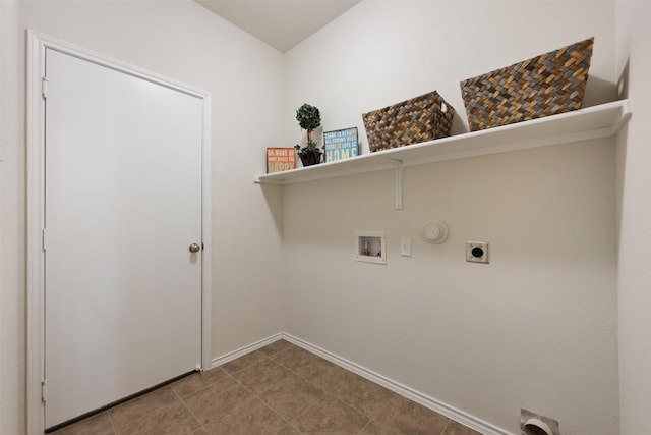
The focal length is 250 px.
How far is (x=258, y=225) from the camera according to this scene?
223 cm

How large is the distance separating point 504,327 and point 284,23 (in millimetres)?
2597

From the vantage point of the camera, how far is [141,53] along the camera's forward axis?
5.37 feet

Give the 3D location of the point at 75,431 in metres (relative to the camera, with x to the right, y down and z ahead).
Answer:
(-1.32, 1.13, 1.35)

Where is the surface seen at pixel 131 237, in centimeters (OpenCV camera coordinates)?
(-121, 13, 158)

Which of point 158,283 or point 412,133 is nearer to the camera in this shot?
point 412,133

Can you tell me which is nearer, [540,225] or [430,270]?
[540,225]

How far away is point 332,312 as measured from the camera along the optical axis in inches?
79.6

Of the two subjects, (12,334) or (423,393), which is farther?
(423,393)

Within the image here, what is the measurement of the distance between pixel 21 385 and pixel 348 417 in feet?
5.47

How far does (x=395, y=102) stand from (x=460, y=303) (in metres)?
1.29

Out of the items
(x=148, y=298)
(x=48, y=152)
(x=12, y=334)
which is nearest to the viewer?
(x=12, y=334)

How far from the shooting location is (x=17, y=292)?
1194mm

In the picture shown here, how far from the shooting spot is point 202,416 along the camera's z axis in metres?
1.45

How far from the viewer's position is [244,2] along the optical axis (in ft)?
6.17

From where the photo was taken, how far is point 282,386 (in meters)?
1.70

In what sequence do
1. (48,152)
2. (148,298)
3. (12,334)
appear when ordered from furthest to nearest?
(148,298) → (48,152) → (12,334)

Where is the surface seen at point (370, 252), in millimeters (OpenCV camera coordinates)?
(324, 248, 1816)

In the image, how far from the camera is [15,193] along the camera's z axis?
42.2 inches

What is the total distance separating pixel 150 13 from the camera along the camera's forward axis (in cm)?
167

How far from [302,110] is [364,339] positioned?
1.81 meters

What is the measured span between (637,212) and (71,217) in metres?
2.40

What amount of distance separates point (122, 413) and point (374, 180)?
2.09m
